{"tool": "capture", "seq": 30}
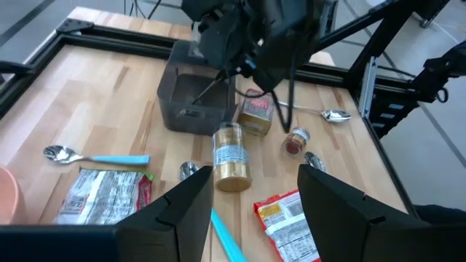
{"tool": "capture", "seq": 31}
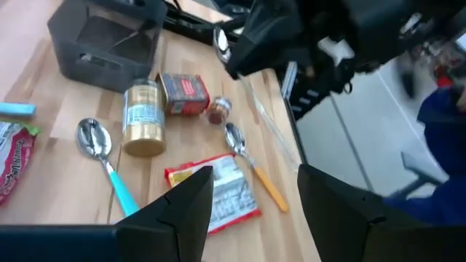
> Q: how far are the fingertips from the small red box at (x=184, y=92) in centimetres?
32.0
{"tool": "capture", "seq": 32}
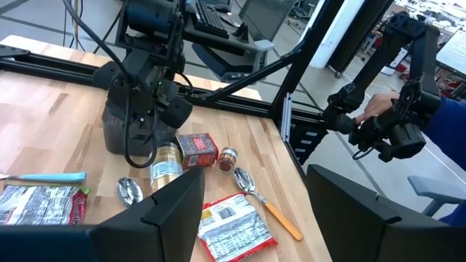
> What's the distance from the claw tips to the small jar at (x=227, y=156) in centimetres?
41.3
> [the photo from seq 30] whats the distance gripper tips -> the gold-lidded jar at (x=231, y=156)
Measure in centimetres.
25.8
